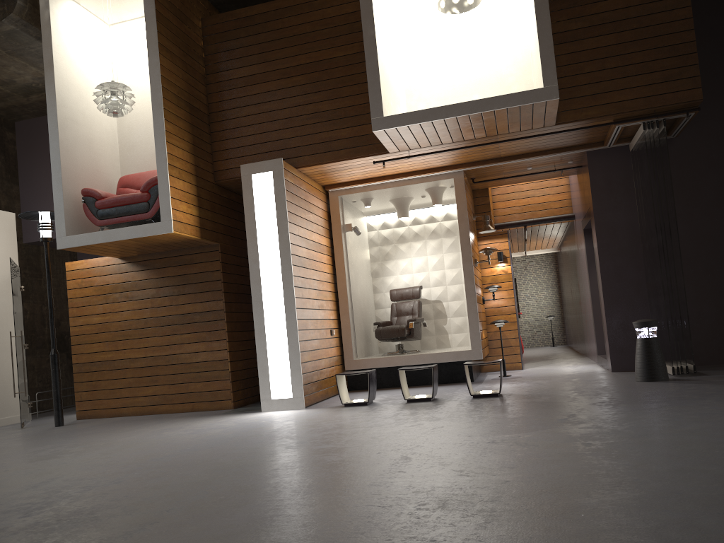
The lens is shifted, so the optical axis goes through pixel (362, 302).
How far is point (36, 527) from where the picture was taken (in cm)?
323

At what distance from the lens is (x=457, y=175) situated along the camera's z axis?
891 centimetres

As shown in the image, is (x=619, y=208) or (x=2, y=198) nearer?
(x=619, y=208)

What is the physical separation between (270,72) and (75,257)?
6.08 metres

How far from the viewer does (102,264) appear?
8883 millimetres

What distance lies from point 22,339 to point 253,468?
230 inches

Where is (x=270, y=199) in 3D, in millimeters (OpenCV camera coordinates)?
(-1131, -1273, 7737)

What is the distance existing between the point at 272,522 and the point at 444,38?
7.43m

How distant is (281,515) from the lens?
3020mm

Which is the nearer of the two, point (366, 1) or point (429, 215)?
point (366, 1)

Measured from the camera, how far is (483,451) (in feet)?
13.3

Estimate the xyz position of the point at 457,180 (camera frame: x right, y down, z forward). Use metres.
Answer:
(1.36, -1.74, 8.91)

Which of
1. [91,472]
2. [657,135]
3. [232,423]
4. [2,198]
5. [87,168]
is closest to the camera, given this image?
[91,472]

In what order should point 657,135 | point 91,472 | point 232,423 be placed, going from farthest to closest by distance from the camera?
point 657,135 > point 232,423 > point 91,472

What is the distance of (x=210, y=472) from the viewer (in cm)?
422

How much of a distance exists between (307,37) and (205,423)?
5070 mm

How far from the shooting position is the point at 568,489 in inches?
118

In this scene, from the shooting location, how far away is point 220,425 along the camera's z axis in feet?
21.9

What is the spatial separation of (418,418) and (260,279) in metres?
2.94

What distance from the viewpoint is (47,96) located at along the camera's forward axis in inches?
307

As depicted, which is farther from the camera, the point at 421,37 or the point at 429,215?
the point at 429,215

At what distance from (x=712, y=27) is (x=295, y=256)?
247 inches

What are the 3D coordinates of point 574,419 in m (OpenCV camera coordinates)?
(1.68, 0.92, 4.95)
